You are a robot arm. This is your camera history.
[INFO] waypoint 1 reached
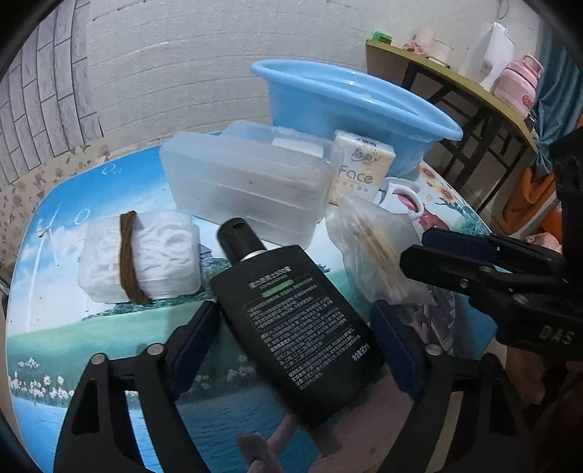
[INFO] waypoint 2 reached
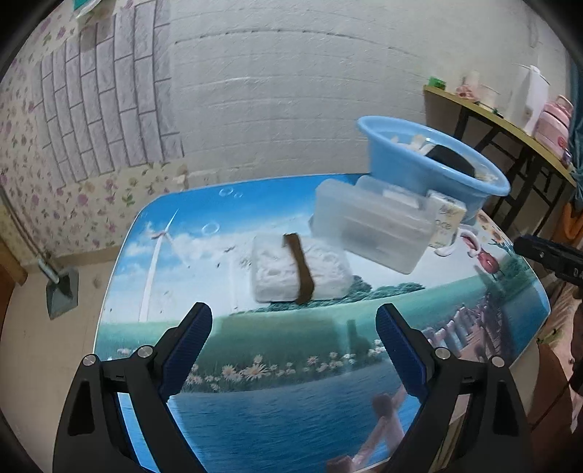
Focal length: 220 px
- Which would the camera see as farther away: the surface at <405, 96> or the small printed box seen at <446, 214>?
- Of the surface at <405, 96> and the small printed box seen at <446, 214>, the one with the larger depth is the surface at <405, 96>.
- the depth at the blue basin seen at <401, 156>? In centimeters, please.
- The blue basin seen at <401, 156> is at a depth of 22 cm.
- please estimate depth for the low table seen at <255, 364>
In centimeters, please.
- The low table seen at <255, 364> appears at a camera distance of 14 cm.
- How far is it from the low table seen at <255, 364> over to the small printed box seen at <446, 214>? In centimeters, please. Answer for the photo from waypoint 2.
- distance from the low table seen at <255, 364> to the small printed box seen at <446, 214> is roughly 23 cm
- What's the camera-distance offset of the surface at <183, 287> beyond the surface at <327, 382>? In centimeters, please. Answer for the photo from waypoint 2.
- Relative to the surface at <327, 382>, the surface at <183, 287> is further back by 5 cm.
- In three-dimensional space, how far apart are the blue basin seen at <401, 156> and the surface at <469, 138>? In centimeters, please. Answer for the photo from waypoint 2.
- The straight-line distance between the blue basin seen at <401, 156> and the surface at <469, 138> is 99 cm.
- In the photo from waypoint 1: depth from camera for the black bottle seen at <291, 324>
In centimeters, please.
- Relative to the camera, the black bottle seen at <291, 324> sits at a depth of 10 cm.
